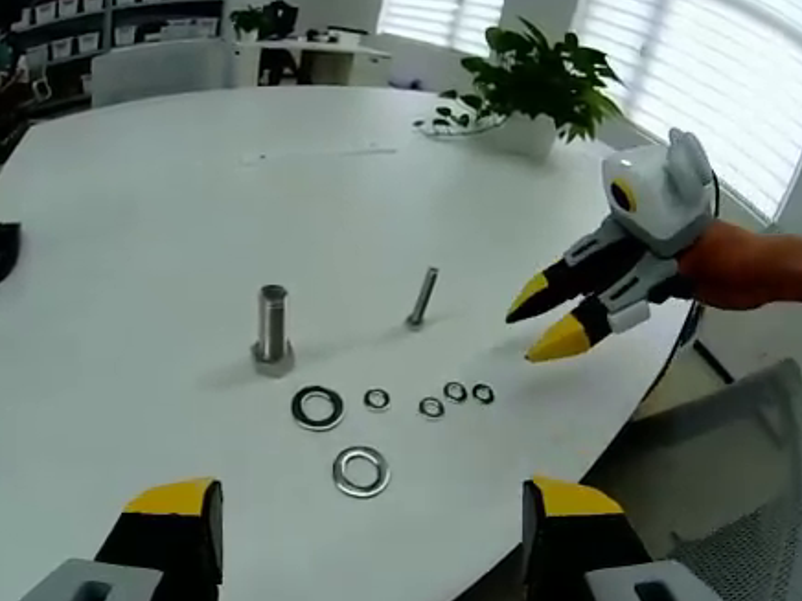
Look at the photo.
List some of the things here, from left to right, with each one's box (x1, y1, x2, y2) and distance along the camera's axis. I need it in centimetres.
green potted plant: [230, 6, 265, 42]; 216.5 cm
white desk: [232, 39, 392, 86]; 274.7 cm
metal washer: [333, 447, 390, 498]; 24.5 cm
green potted plant: [430, 18, 620, 156]; 77.2 cm

